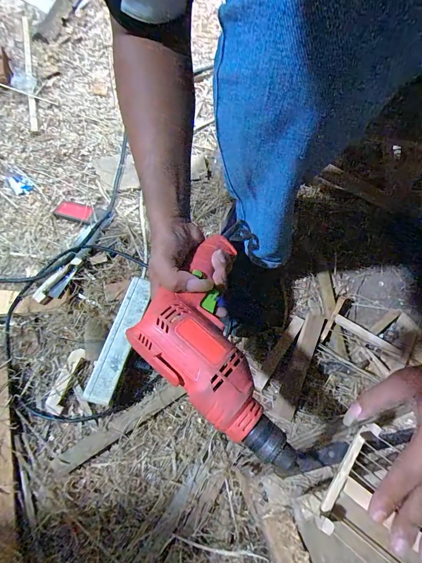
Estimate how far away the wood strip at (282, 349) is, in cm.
51.7
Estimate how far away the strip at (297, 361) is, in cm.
50.2
